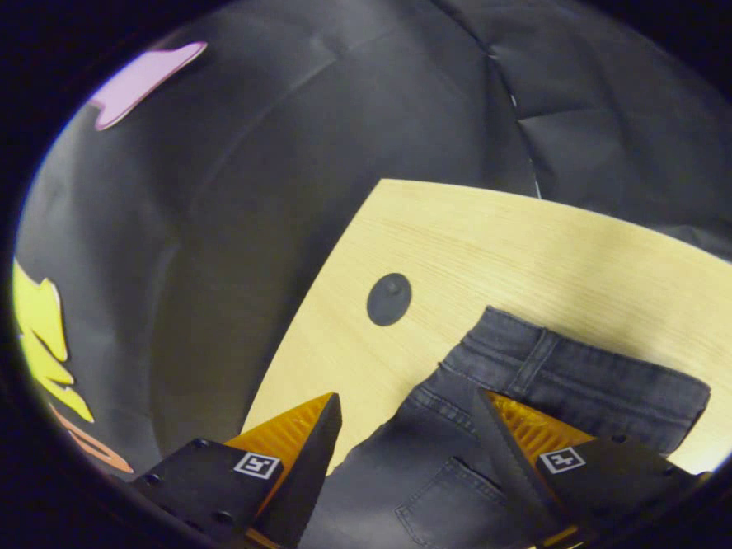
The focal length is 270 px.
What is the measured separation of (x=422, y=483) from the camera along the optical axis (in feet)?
0.401

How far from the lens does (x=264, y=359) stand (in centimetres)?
39.1

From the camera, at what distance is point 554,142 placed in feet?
1.606

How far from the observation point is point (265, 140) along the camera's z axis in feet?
0.967

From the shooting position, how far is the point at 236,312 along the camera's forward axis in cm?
34.6

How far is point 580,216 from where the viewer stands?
142 millimetres

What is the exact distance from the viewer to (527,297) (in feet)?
0.498

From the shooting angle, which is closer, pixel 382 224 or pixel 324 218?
pixel 382 224

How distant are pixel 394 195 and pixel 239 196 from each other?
0.199m

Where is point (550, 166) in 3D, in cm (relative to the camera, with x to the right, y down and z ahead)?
(49.2, -35.4, 55.4)

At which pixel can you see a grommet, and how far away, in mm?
(389,299), 241 mm

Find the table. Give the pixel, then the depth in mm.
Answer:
[534,242], 164 mm

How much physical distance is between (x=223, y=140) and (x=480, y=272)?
1.129 feet

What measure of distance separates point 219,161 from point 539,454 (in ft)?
1.321

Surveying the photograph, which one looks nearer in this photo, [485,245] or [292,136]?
[485,245]

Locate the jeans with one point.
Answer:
(575, 374)

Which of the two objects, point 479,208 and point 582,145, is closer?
point 479,208

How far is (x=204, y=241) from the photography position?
0.968 ft

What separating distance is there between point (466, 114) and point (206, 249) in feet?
1.600

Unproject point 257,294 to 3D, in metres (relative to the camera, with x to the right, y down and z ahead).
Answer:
(-0.155, 0.030, 0.358)
